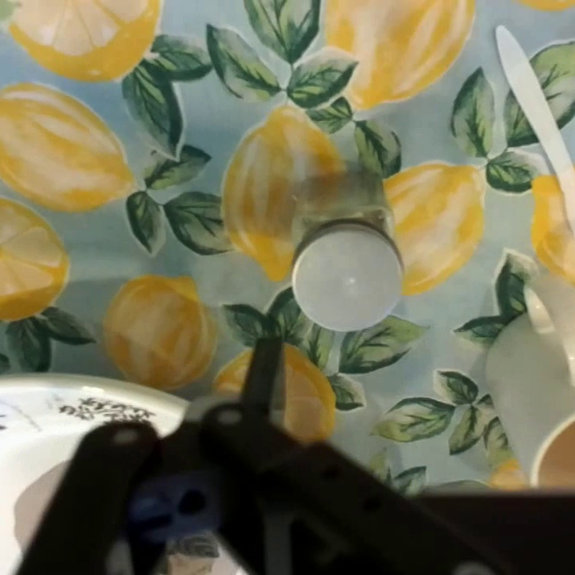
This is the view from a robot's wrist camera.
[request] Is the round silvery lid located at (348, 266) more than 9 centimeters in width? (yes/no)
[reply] no
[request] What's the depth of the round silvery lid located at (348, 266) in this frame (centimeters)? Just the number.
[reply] 22.1
